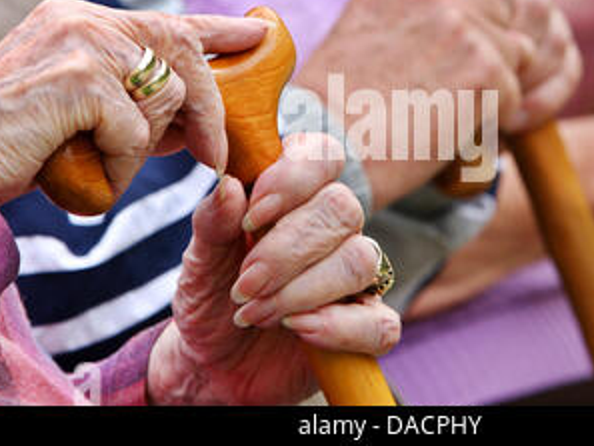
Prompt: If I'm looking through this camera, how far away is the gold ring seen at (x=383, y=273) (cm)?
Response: 73.6 cm

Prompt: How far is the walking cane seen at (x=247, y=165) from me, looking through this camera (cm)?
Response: 71.5 cm

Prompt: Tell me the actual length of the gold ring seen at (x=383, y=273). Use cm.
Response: 2.3 cm

